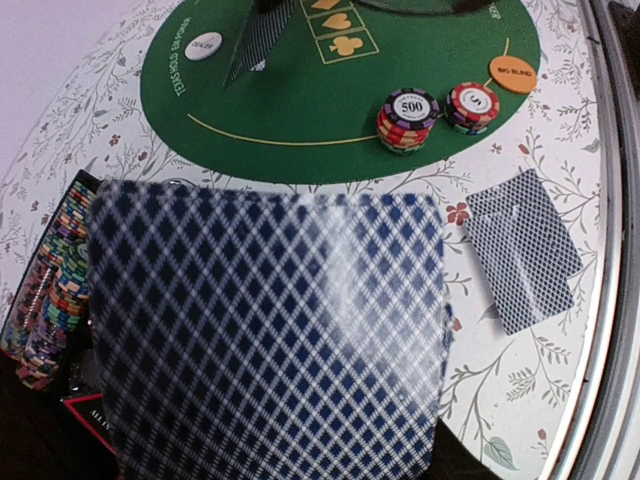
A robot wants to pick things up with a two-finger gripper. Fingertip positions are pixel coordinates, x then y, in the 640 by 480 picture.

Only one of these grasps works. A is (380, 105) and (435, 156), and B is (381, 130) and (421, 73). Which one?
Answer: A

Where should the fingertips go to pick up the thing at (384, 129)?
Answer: [[365, 126], [448, 135]]

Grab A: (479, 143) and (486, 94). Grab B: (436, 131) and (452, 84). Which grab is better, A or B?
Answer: A

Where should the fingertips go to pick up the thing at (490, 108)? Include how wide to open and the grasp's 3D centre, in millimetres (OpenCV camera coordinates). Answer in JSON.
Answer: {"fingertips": [[433, 101], [505, 127]], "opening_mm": 64, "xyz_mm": [125, -100, 248]}

